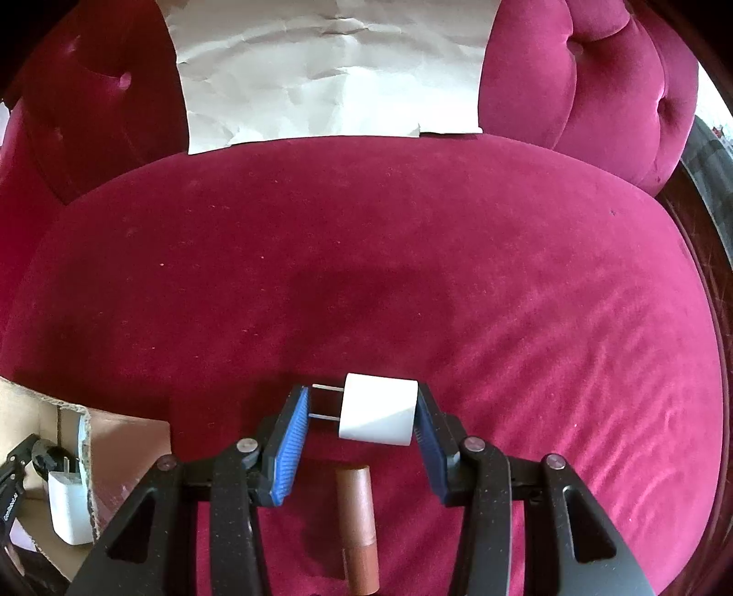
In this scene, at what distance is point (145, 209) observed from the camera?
0.20 meters

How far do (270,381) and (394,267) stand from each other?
0.09 metres

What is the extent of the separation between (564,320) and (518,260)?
50 millimetres

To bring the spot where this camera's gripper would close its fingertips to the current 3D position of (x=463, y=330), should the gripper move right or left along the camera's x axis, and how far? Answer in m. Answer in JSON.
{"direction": "right", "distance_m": 0.054}

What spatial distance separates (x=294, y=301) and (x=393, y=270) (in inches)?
2.36

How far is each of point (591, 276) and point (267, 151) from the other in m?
0.29

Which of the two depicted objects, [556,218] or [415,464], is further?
[556,218]

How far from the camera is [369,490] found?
11.2cm

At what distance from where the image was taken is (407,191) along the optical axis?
186 mm

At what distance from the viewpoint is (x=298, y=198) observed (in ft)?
0.61

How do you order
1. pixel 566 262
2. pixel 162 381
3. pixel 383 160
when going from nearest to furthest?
pixel 162 381
pixel 566 262
pixel 383 160

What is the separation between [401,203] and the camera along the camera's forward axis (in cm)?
18.2

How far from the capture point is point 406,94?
0.20 meters

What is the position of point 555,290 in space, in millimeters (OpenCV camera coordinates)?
(126, -18, 155)

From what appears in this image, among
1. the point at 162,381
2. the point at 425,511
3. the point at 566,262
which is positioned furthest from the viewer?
the point at 566,262

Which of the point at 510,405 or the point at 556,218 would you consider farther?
the point at 556,218

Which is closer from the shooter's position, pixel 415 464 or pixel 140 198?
pixel 415 464

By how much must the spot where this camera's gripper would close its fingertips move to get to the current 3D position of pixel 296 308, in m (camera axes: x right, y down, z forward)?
(-0.038, -0.042, 0.026)

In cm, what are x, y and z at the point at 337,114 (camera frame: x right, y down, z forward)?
(-2.4, -18.9, 21.4)

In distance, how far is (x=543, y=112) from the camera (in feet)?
0.65

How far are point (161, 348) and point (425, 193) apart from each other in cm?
20.9

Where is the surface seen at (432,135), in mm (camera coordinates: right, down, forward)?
(65, -170, 218)

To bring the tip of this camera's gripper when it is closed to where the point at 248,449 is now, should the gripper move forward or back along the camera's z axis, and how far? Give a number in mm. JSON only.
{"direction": "back", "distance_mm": 57}

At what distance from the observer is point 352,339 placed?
14.9 centimetres

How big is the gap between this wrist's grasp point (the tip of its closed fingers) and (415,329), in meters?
0.04

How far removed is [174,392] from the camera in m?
0.14

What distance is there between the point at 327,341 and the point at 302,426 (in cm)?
5.5
